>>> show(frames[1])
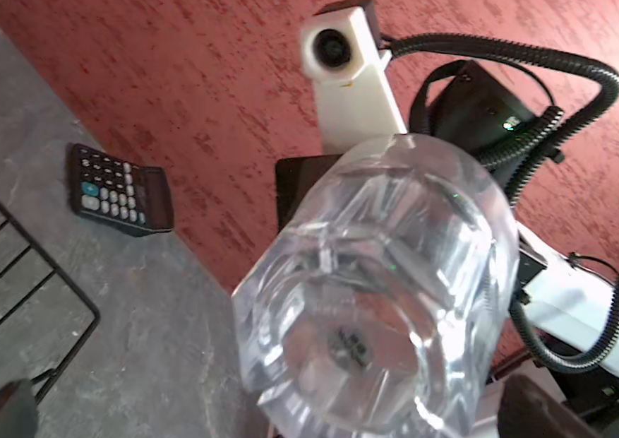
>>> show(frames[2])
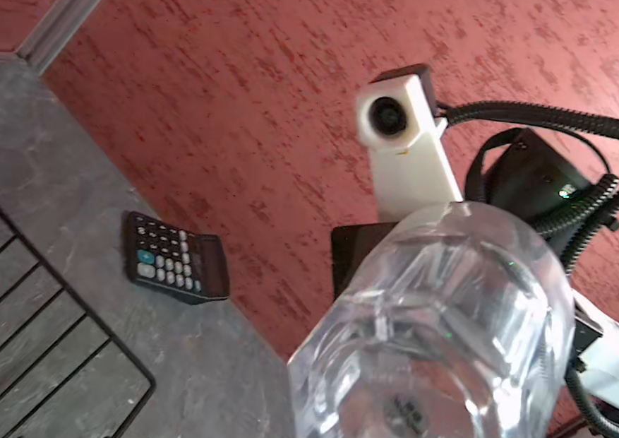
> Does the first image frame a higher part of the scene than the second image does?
no
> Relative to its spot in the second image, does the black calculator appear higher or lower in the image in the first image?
higher
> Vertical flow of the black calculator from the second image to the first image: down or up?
up
